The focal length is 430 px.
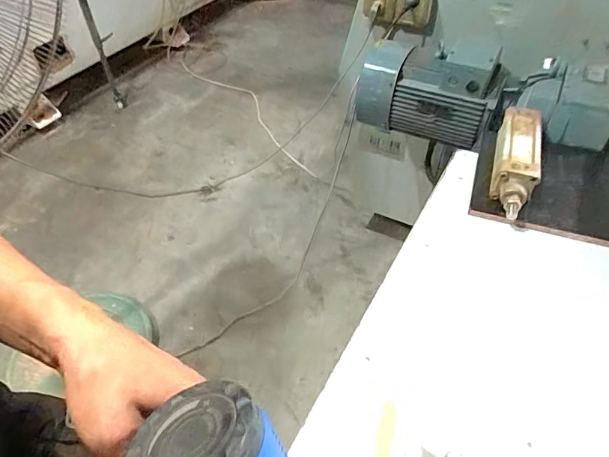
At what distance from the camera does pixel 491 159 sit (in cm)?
78.0

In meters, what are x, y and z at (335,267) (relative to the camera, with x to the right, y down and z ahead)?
(0.129, 0.157, 1.751)

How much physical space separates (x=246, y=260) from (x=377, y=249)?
1.834 ft

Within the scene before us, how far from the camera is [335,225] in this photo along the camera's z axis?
1953mm

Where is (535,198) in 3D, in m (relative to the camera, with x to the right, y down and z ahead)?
(0.393, -0.050, 0.729)

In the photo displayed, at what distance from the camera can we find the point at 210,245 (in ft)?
6.360

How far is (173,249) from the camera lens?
6.075ft

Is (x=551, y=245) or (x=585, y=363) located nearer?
(x=585, y=363)

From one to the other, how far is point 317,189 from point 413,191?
0.537m

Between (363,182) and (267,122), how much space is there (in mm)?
1086

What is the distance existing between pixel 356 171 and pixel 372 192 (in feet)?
0.362

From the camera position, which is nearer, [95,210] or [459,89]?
[459,89]

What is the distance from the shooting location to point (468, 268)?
68.5 cm

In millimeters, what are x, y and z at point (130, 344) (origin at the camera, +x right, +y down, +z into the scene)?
(-113, 75, 280)

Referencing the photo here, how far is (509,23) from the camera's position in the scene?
3.425 ft

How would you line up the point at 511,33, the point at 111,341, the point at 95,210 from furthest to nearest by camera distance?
1. the point at 95,210
2. the point at 511,33
3. the point at 111,341

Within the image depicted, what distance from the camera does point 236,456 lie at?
0.194 metres

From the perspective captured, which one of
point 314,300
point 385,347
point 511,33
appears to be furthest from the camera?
point 314,300

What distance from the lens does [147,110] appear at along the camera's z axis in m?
2.642

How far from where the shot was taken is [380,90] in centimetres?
99.2

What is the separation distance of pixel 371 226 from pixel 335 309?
1.385 feet

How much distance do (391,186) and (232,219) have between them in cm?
78.2

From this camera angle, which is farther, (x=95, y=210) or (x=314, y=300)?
(x=95, y=210)
